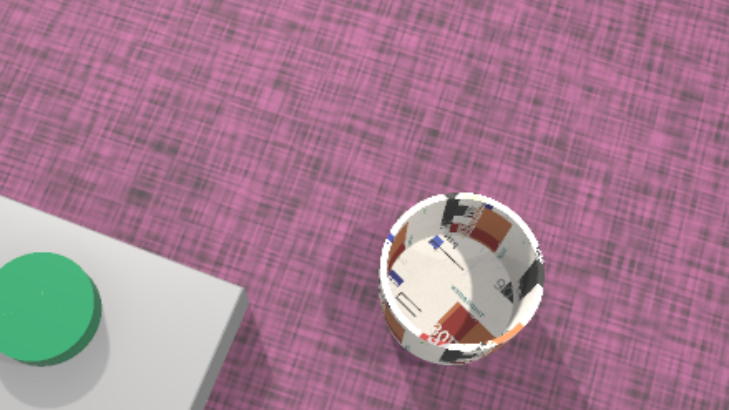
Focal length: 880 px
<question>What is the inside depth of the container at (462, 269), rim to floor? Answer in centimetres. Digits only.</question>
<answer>3</answer>
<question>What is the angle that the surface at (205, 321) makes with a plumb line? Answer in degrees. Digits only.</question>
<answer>90</answer>
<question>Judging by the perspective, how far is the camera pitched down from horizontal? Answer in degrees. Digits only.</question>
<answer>70</answer>
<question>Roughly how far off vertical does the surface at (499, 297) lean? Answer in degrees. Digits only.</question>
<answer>90</answer>
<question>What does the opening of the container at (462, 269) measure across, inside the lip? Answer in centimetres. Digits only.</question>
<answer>4</answer>
